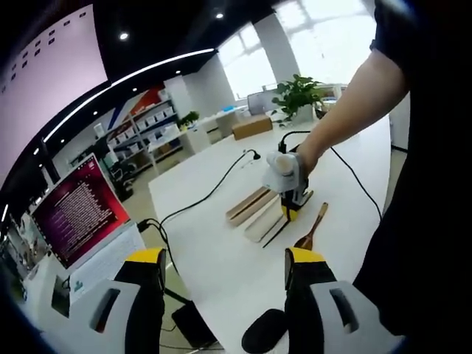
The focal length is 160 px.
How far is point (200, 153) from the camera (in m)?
1.159
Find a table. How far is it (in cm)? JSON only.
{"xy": [221, 258], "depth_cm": 35.2}
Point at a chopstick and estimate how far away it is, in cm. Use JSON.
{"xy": [275, 235], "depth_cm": 35.8}
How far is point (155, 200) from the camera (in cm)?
75.5
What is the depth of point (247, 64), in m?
3.127
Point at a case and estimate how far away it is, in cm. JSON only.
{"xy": [252, 212], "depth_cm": 44.9}
